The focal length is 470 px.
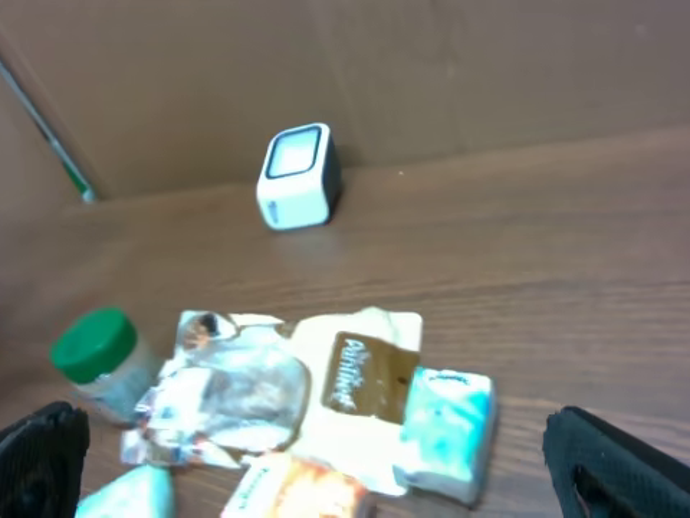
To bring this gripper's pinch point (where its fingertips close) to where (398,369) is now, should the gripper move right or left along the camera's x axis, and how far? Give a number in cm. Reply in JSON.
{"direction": "right", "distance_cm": 4.3}

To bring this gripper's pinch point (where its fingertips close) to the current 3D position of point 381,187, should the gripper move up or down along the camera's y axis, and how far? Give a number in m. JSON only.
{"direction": "up", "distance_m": 0.128}

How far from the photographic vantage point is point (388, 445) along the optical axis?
304 mm

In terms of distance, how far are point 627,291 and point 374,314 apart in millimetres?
192

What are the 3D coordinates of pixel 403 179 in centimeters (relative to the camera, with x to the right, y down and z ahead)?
(7.6, -10.5, 61.4)

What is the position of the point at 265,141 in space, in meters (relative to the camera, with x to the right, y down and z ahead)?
(-0.127, -0.186, 0.735)

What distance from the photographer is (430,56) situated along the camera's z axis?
56.1 cm

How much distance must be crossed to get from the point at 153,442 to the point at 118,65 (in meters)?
0.654

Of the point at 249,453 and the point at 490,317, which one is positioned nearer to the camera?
the point at 249,453

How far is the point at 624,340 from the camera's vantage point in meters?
0.322

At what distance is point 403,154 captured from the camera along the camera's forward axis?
65.8 centimetres

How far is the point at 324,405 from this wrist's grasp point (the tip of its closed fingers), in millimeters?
239

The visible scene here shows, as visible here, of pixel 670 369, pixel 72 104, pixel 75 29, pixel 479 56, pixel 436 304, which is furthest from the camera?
pixel 72 104

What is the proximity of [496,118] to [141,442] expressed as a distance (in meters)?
0.516

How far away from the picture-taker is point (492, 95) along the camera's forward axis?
564 mm

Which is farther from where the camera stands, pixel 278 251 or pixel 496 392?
pixel 278 251

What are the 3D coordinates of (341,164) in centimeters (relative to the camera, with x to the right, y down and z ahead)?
(-0.6, -14.3, 70.8)

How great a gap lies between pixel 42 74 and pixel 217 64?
405 mm

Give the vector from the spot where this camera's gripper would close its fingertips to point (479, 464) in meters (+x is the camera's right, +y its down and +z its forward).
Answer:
(0.081, 0.083, 0.175)

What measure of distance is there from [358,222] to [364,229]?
2.0 centimetres

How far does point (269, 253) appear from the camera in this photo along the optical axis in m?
0.567

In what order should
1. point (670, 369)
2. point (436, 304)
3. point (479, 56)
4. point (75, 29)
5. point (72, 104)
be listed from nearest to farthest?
point (670, 369), point (436, 304), point (479, 56), point (75, 29), point (72, 104)

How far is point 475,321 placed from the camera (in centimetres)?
37.7

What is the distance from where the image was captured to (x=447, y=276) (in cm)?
43.2

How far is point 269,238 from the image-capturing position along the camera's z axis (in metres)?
0.602

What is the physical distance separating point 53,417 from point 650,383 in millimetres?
323
